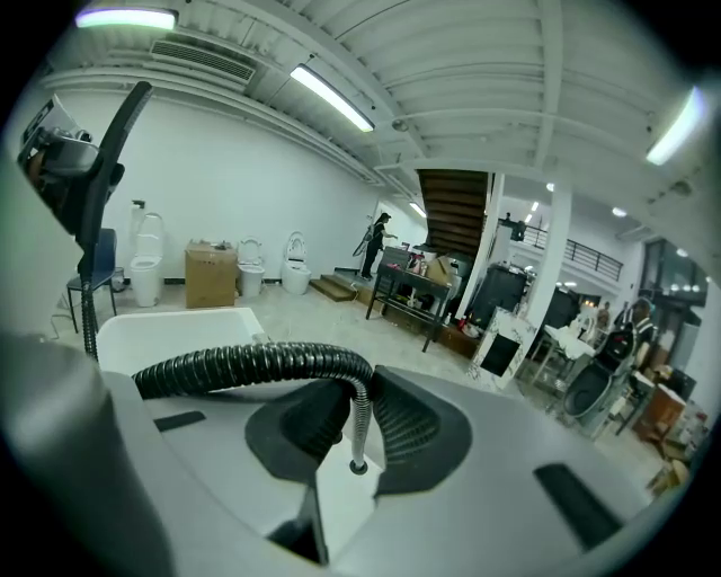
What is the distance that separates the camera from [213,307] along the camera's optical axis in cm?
159.1

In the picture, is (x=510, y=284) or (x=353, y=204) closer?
(x=510, y=284)

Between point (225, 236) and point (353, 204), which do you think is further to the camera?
point (353, 204)

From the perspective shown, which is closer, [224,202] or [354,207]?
[224,202]

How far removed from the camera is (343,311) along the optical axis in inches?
101.22

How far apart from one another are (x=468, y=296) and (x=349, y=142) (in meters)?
3.297

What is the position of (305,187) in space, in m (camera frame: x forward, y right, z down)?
(2.684, -1.005, -1.739)

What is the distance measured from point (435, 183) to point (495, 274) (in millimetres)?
2045

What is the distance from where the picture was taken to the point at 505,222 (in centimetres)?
576.3

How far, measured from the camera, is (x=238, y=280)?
2.047 m

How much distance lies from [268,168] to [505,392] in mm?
4280

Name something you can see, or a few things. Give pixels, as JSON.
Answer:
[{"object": "lever", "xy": [114, 148]}, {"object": "hose", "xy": [260, 366]}]

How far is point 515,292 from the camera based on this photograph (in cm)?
178.5

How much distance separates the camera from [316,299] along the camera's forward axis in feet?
9.062

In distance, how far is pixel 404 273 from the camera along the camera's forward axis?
209.0 centimetres

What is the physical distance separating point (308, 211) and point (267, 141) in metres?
1.349

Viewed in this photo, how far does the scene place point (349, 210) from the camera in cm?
359.3

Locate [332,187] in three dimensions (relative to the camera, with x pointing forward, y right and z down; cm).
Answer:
(307.3, -59.1, -194.9)
